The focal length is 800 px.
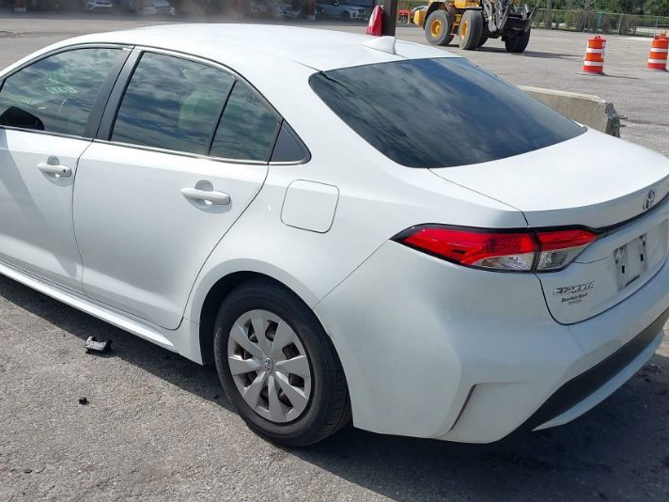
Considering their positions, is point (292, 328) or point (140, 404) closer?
point (292, 328)

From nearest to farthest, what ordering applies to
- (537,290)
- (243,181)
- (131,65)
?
1. (537,290)
2. (243,181)
3. (131,65)

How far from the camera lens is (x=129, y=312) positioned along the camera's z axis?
12.0ft

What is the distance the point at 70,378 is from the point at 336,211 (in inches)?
66.2

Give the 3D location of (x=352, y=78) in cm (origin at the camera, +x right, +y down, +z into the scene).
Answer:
(8, -72, 334)

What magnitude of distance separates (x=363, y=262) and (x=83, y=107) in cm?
187

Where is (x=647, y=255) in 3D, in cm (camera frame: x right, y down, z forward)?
(123, 2, 321)

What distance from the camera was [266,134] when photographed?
317 cm

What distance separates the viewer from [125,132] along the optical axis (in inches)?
143

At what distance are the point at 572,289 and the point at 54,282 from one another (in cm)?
258

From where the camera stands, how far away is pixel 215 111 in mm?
3383

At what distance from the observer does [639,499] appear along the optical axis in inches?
120

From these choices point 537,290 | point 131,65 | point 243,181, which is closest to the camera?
point 537,290

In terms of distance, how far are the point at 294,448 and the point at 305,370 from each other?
415 mm

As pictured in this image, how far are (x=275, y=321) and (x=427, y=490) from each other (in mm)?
854

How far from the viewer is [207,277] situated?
10.6ft

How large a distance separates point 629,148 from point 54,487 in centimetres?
275

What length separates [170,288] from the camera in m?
3.42

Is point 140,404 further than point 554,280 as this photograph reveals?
Yes

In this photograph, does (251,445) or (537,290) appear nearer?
(537,290)

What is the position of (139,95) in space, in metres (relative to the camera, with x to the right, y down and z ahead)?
(-0.90, -0.72, 3.65)

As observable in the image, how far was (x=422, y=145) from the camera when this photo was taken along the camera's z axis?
9.96 feet

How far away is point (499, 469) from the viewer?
3200mm
